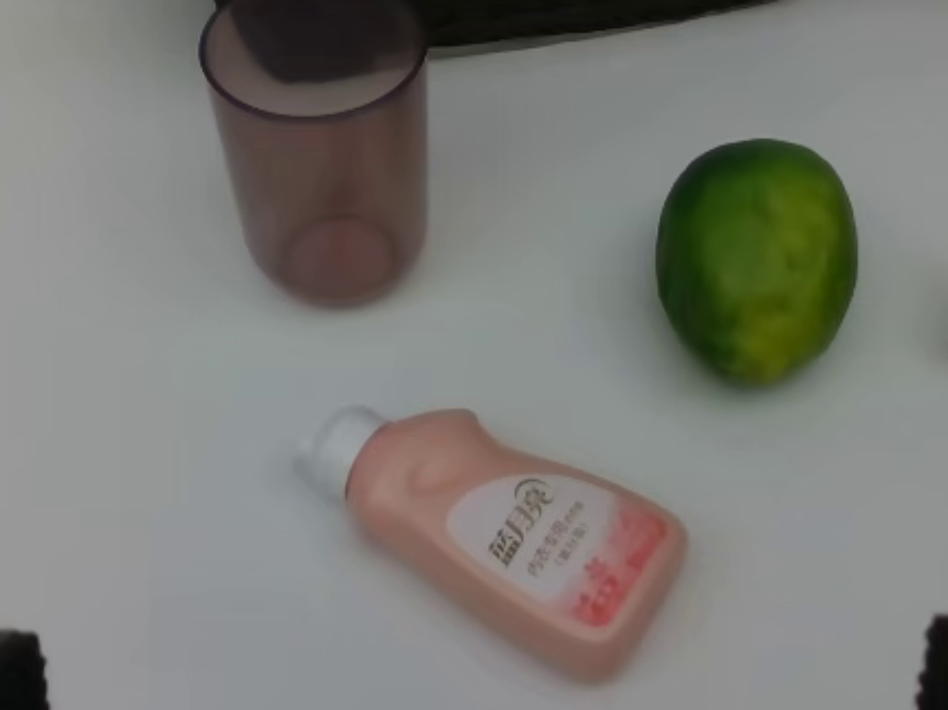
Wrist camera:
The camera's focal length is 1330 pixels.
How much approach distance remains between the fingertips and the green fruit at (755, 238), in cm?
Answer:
28.6
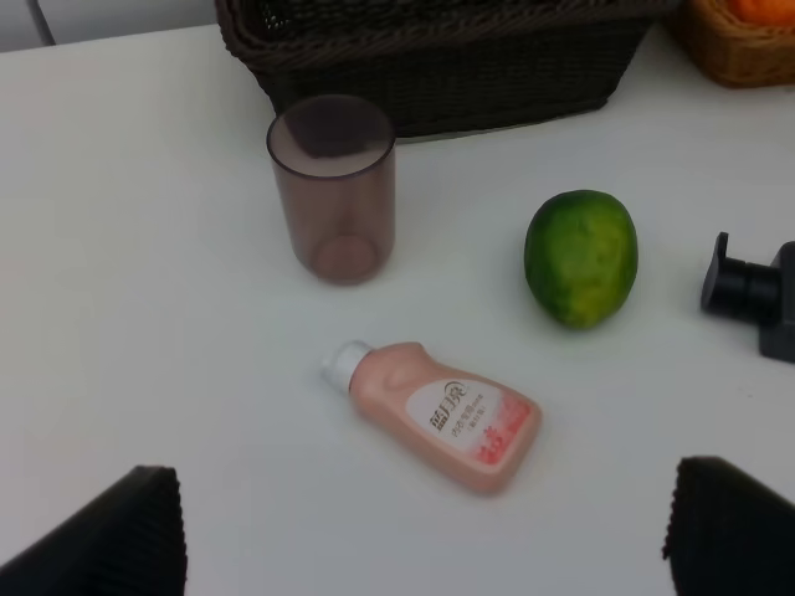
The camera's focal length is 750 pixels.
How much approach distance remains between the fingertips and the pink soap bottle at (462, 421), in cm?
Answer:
21.9
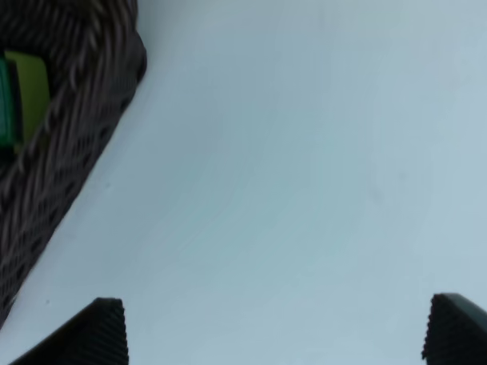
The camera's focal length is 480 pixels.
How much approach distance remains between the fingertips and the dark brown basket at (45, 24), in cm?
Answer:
18.2
